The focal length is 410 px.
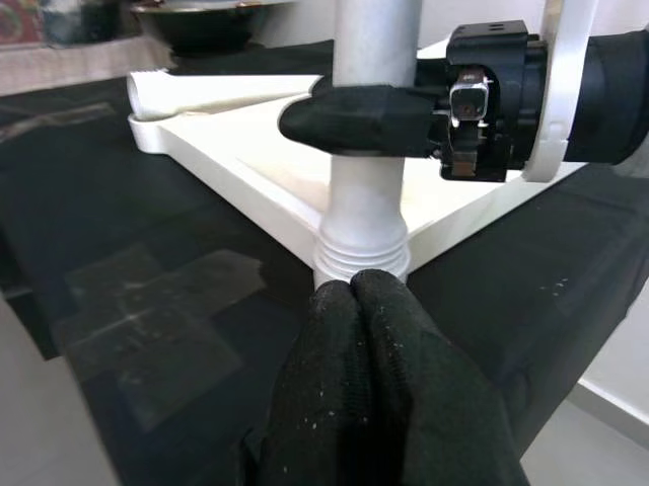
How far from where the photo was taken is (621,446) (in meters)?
0.822

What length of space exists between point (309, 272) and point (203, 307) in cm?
6.3

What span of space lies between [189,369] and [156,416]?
0.083ft

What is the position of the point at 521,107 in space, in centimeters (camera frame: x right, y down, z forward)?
(6.5, -4.5, 13.6)

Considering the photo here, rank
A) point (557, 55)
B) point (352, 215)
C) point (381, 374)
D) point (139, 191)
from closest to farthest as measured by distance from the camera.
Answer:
point (381, 374) → point (557, 55) → point (352, 215) → point (139, 191)

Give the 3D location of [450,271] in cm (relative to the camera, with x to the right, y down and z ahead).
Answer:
(7.4, 1.7, 24.5)

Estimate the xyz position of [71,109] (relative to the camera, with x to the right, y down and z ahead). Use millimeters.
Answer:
(-304, -160, 490)

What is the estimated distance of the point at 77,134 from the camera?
16.76 inches

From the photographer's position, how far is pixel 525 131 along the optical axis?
0.140m

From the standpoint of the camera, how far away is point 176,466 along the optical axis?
15.1 centimetres

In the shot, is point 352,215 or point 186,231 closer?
point 352,215

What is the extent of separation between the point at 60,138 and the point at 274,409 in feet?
1.507

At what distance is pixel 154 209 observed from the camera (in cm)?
30.3

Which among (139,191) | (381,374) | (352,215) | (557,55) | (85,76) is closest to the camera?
(381,374)

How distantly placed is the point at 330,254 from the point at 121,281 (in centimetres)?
13.0

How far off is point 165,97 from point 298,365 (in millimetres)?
371

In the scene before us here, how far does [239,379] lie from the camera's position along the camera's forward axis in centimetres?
18.4

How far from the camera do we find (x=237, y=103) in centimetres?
41.1

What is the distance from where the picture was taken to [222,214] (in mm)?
298

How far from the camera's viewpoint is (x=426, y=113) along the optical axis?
13.7 centimetres

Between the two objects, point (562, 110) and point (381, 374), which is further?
point (562, 110)

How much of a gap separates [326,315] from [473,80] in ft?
0.333

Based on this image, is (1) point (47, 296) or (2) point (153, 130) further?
(2) point (153, 130)
